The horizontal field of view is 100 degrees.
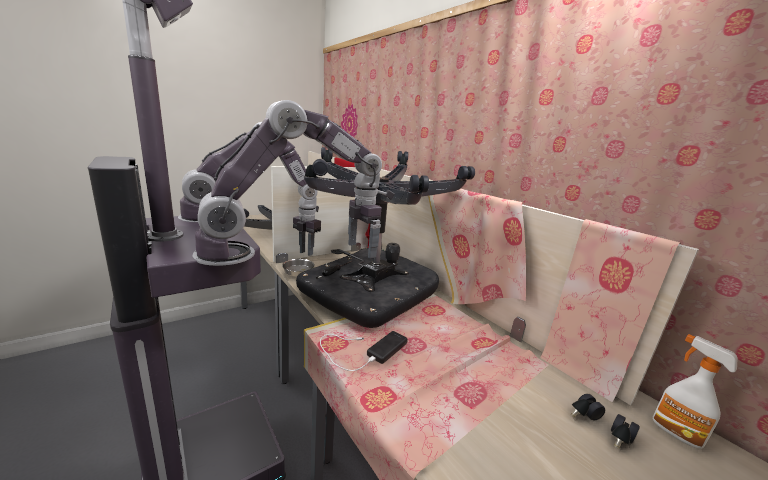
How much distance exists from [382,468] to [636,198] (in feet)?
3.33

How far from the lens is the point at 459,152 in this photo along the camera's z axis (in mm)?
1446

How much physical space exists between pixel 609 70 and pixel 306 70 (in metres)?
1.98

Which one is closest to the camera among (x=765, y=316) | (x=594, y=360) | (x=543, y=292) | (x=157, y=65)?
(x=765, y=316)

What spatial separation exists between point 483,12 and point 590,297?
1.14 m

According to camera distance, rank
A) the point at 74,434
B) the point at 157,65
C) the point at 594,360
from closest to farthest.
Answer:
the point at 594,360 < the point at 74,434 < the point at 157,65

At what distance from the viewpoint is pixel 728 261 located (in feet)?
2.65

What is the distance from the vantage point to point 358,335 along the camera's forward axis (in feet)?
3.67

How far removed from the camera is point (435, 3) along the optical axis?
1470mm

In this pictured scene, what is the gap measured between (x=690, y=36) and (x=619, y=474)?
3.516ft

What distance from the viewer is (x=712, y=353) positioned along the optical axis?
0.76 meters

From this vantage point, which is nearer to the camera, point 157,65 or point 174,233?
point 174,233

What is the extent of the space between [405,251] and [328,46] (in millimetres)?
1656

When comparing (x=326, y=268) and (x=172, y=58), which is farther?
(x=172, y=58)

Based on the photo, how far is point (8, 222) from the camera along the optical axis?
1699 mm

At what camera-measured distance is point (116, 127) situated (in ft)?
6.00

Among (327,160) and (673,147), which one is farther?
(327,160)

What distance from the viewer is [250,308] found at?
8.412 feet

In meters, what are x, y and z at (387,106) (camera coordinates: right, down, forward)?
(0.020, -0.759, 1.831)

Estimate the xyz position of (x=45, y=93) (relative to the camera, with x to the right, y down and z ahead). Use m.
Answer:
(-1.718, -0.744, 1.634)

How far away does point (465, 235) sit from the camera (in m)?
1.32

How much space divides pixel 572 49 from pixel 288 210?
1.29 metres

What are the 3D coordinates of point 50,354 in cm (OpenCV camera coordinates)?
(-197.8, 67.9, 190.9)
